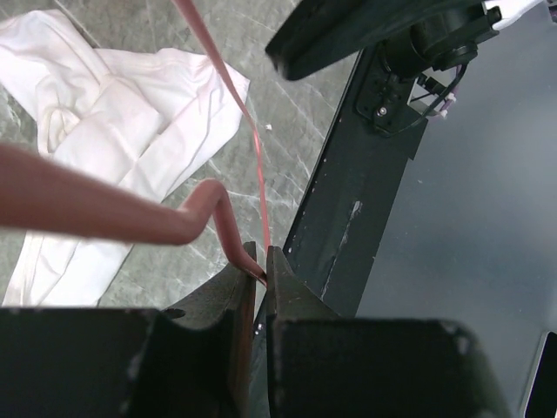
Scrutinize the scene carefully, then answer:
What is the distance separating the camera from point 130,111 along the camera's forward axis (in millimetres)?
330

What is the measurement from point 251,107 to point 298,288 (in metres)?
0.344

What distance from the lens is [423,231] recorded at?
475 millimetres

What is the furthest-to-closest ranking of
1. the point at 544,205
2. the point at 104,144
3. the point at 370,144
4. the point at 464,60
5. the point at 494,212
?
the point at 544,205
the point at 494,212
the point at 370,144
the point at 464,60
the point at 104,144

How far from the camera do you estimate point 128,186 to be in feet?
1.095

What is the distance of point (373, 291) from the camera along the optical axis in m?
0.446

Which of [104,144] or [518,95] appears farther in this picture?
[518,95]

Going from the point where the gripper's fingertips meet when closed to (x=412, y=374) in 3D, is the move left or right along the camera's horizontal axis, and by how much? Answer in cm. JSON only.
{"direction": "right", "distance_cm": 1.8}

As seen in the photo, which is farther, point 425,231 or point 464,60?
point 425,231

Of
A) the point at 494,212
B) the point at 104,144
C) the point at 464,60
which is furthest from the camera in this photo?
the point at 494,212

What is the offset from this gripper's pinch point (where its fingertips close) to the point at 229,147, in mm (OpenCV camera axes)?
(-50, -91, 245)

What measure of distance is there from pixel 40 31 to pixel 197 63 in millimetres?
151

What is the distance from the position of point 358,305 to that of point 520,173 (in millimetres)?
356

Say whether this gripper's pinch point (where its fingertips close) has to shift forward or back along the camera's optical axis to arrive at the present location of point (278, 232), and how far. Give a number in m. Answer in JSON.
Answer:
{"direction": "forward", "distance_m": 0.262}

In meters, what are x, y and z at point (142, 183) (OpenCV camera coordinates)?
(-0.136, -0.028, 0.343)

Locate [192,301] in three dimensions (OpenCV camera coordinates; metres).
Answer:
(-0.021, 0.022, 0.083)

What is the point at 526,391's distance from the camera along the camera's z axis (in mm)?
533

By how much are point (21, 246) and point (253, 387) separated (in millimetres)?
359

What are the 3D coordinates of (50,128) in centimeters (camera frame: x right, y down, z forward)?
(-21.8, -8.0, 32.5)

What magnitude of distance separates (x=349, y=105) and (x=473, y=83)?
8.88 inches

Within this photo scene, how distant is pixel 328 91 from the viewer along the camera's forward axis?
0.437 m

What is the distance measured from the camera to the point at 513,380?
52.5cm

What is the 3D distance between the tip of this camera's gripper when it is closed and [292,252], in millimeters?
268

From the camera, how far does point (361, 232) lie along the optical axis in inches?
17.42

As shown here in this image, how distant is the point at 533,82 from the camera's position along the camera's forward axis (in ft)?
1.835

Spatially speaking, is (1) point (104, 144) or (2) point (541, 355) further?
(2) point (541, 355)

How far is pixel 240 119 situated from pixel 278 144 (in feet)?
0.180
